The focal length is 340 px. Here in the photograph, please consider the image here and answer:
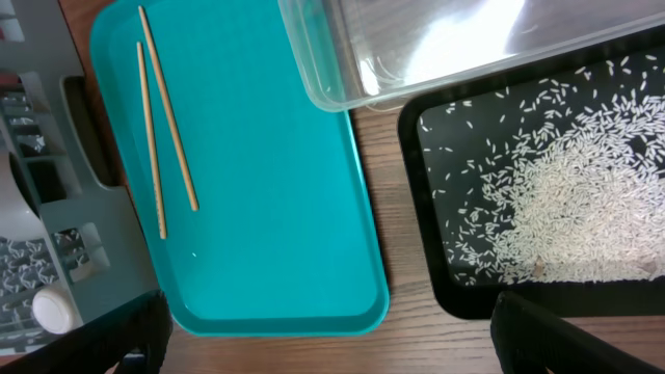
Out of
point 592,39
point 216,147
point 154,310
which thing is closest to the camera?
point 154,310

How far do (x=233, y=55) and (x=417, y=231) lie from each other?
0.259m

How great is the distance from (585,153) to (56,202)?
1.705 feet

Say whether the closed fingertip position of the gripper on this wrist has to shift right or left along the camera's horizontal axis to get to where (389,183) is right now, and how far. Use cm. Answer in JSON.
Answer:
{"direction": "right", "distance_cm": 5.6}

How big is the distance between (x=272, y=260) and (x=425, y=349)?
18.5 cm

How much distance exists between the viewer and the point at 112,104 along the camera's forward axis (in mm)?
416

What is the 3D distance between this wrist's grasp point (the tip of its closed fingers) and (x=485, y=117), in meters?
0.238

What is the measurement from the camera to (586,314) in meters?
0.257

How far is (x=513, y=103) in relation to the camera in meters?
0.265

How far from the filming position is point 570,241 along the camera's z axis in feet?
0.877

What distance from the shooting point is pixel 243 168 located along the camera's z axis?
0.373 m

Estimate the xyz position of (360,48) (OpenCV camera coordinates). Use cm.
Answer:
(2.7, -12.3, 30.0)

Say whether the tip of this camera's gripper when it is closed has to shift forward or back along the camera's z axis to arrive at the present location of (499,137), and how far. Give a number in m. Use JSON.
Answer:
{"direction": "forward", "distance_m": 0.178}

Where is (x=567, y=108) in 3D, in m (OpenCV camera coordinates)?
(0.180, -0.058, 0.252)

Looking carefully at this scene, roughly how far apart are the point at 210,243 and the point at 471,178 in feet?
0.995

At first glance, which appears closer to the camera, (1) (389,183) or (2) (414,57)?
(2) (414,57)

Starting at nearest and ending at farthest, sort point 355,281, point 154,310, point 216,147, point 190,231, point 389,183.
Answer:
point 154,310 < point 389,183 < point 355,281 < point 216,147 < point 190,231

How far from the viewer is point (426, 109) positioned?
0.289m

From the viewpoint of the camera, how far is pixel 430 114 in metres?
0.290

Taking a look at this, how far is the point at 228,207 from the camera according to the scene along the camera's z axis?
0.391m

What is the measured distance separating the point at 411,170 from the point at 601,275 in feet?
0.554

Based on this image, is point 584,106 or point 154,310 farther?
point 584,106

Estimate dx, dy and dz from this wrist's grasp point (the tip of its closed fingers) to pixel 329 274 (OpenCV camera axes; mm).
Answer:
(1, 60, 263)

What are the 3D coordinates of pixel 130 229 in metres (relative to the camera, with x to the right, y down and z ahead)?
(-0.264, 0.058, 0.444)

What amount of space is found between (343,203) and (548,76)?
0.657 feet

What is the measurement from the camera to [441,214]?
11.92 inches

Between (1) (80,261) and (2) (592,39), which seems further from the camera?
(1) (80,261)
